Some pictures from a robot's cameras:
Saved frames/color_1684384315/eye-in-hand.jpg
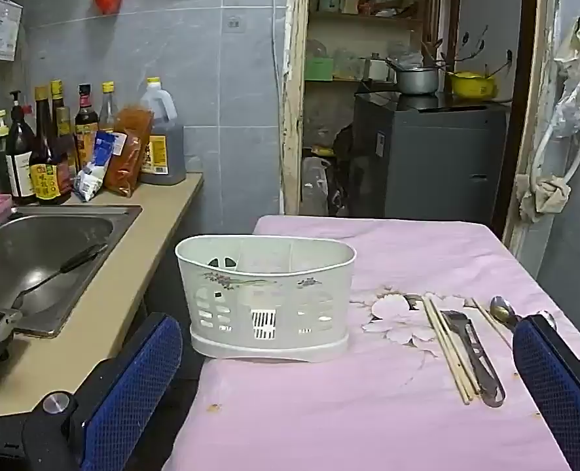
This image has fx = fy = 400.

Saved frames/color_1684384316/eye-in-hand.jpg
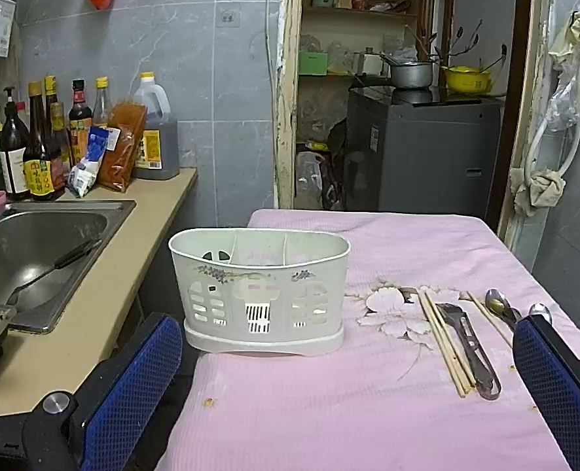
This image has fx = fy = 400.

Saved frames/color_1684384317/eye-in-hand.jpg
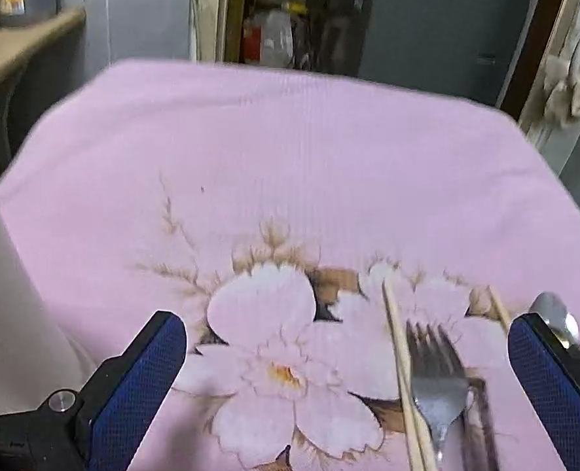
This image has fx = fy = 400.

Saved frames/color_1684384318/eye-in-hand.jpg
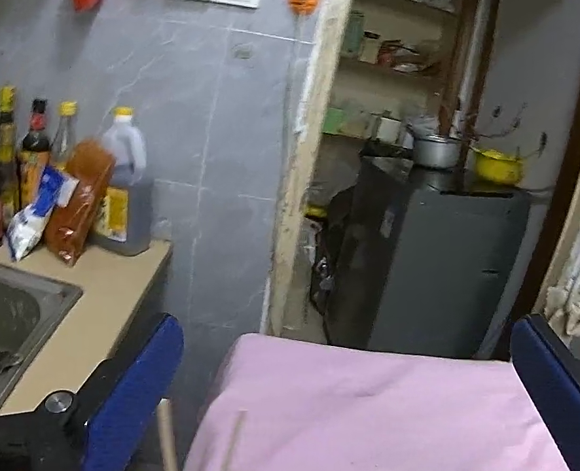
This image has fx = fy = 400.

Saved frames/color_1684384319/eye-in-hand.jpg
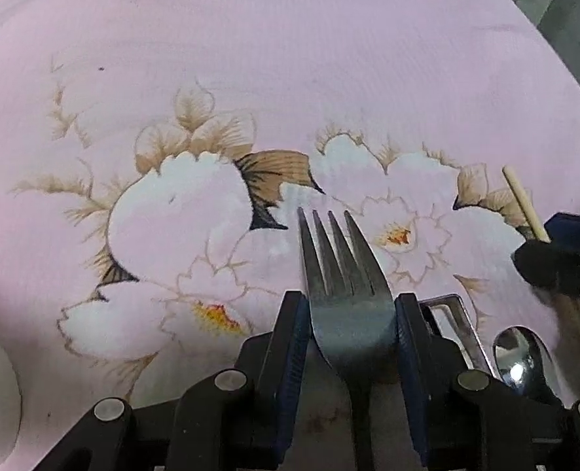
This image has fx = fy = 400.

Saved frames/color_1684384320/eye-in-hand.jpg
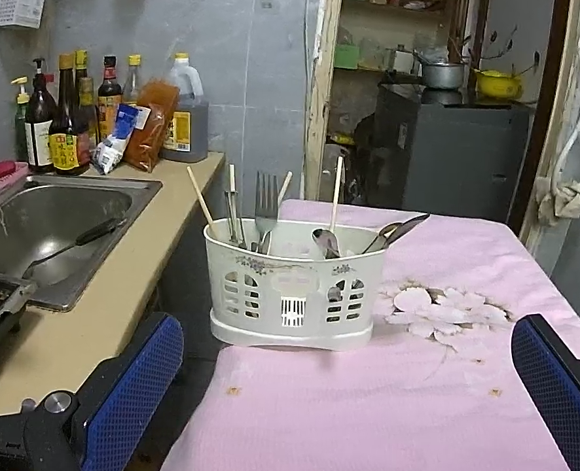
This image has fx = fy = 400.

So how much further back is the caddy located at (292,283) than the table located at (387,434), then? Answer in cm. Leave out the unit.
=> 5.8
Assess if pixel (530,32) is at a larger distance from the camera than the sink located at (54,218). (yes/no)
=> Yes.
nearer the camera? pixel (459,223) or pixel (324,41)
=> pixel (459,223)
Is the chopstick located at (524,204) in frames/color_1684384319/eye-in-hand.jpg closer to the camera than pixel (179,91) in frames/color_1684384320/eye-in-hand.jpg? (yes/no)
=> Yes.
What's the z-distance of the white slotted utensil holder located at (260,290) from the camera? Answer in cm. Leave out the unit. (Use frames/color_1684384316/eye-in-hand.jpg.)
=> 39.2
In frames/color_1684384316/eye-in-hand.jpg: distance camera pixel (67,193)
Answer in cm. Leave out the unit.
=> 83.3
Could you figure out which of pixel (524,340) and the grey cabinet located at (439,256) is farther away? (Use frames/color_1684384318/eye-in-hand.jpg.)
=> grey cabinet located at (439,256)
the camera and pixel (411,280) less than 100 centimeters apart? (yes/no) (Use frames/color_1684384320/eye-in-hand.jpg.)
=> Yes.
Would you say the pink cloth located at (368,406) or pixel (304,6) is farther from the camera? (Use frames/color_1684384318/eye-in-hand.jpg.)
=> pixel (304,6)
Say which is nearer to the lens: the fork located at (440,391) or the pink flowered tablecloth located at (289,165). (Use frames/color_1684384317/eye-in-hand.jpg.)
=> fork
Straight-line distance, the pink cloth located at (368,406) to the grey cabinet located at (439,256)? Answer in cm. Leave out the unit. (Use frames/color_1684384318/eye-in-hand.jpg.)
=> 86.6
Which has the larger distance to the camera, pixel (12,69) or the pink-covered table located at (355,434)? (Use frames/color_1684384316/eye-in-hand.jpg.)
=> pixel (12,69)
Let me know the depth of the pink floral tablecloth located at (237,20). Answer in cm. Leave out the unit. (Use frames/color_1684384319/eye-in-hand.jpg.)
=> 19.1
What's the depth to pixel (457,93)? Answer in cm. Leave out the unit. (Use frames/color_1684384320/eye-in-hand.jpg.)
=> 145.3
